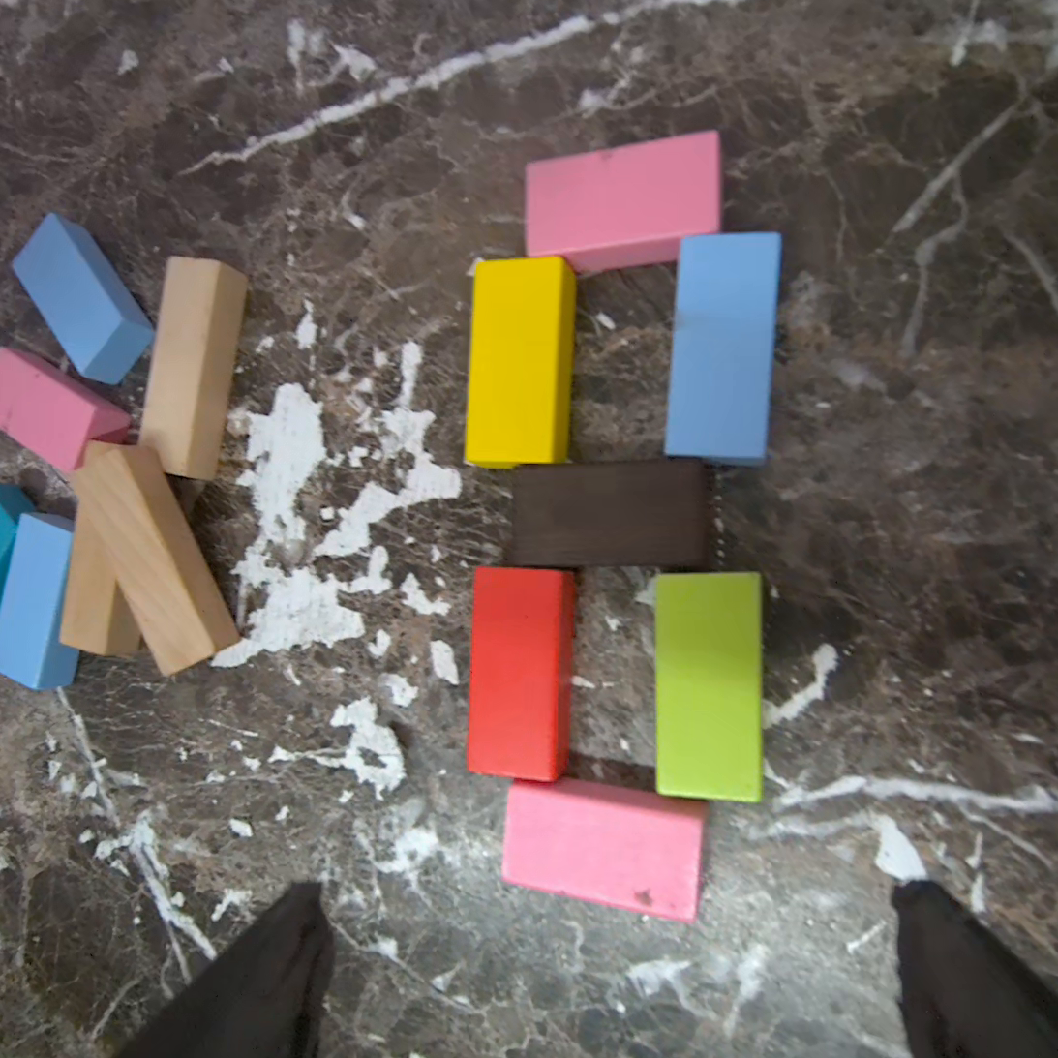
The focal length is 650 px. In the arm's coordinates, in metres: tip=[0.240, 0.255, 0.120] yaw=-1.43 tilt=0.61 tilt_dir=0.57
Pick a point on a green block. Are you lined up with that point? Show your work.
Green block: at (709, 607)
Spot straight below the gripper: (705, 773)
Error right in the image ≈ 0.001 m
Error up in the image ≈ 0.044 m
Image right, in the arm's axes = (cos(yaw), sin(yaw)) = (cos(-1.43), sin(-1.43)) = (0.140, -0.990)
Image up, in the arm's axes = (-sin(yaw), cos(yaw)) = (0.990, 0.140)
Move = error right × image right + error up × image up = 0.001 × (0.140, -0.990) + 0.044 × (0.990, 0.140) = (0.044, 0.005) m
New position = tip + move = (0.240, 0.255) + (0.044, 0.005) = (0.284, 0.260) m
Length of the move = √(0.044² + 0.005²) = 0.044 m
Lined up (within 0.02 m)? 0.044 ≥ 0.02, so no
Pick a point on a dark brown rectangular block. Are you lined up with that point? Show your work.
Dark brown rectangular block: at (592, 514)
Spot straight below the gripper: (705, 773)
Error right in the image ≈ -0.033 m
Error up in the image ≈ 0.070 m
Image right, in the arm's axes = (cos(yaw), sin(yaw)) = (cos(-1.43), sin(-1.43)) = (0.140, -0.990)
Image up, in the arm's axes = (-sin(yaw), cos(yaw)) = (0.990, 0.140)
Move = error right × image right + error up × image up = -0.033 × (0.140, -0.990) + 0.070 × (0.990, 0.140) = (0.065, 0.042) m
New position = tip + move = (0.240, 0.255) + (0.065, 0.042) = (0.305, 0.297) m
Length of the move = √(0.065² + 0.042²) = 0.077 m
Lined up (within 0.02 m)? 0.077 ≥ 0.02, so no
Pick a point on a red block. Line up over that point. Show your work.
Red block: at (522, 603)
Spot straight below the gripper: (705, 773)
Error right in the image ≈ -0.056 m
Error up in the image ≈ 0.045 m
Image right, in the arm's axes = (cos(yaw), sin(yaw)) = (cos(-1.43), sin(-1.43)) = (0.140, -0.990)
Image up, in the arm's axes = (-sin(yaw), cos(yaw)) = (0.990, 0.140)
Move = error right × image right + error up × image up = -0.056 × (0.140, -0.990) + 0.045 × (0.990, 0.140) = (0.037, 0.062) m
New position = tip + move = (0.240, 0.255) + (0.037, 0.062) = (0.277, 0.317) m
Length of the move = √(0.037² + 0.062²) = 0.072 m
Lined up to begin with (within 0.02 m)? 0.072 ≥ 0.02, so no
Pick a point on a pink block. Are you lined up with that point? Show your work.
Pink block: at (612, 203)
Spot straight below the gripper: (705, 773)
Error right in the image ≈ -0.026 m
Error up in the image ≈ 0.157 m
Image right, in the arm's axes = (cos(yaw), sin(yaw)) = (cos(-1.43), sin(-1.43)) = (0.140, -0.990)
Image up, in the arm's axes = (-sin(yaw), cos(yaw)) = (0.990, 0.140)
Move = error right × image right + error up × image up = -0.026 × (0.140, -0.990) + 0.157 × (0.990, 0.140) = (0.152, 0.048) m
New position = tip + move = (0.240, 0.255) + (0.152, 0.048) = (0.392, 0.303) m
Length of the move = √(0.152² + 0.048²) = 0.159 m
Lined up (within 0.02 m)? 0.159 ≥ 0.02, so no
